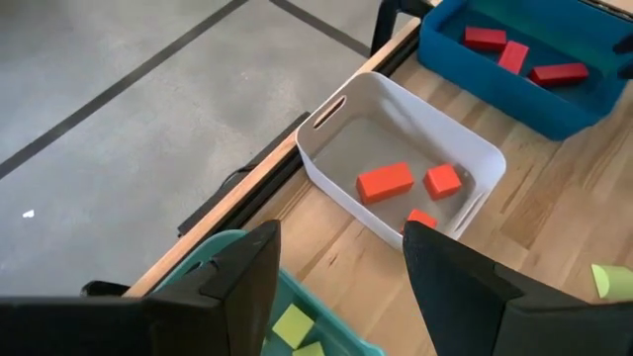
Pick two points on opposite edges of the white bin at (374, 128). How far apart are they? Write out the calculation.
Actual size ≈ 20.3 cm
Opposite edges: (320, 107), (472, 217)
Size in pixels = √((472 - 320)² + (217 - 107)²) = 188 px
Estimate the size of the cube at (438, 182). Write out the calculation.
Actual size ≈ 3.8 cm
Opposite edges: (426, 189), (456, 174)
Size in pixels = √((456 - 426)² + (189 - 174)²) = 34 px
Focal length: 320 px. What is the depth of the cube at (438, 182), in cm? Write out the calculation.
Distance from the camera = focal length × actual size / size in pixels = 320 × 3.8 / 34 = 35.8 cm
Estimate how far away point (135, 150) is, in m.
1.422
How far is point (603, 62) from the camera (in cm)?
46.5
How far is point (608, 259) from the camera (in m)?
0.358
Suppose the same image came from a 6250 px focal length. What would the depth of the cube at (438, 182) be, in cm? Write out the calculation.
Distance from the camera = focal length × actual size / size in pixels = 6250 × 3.8 / 34 = 698.5 cm
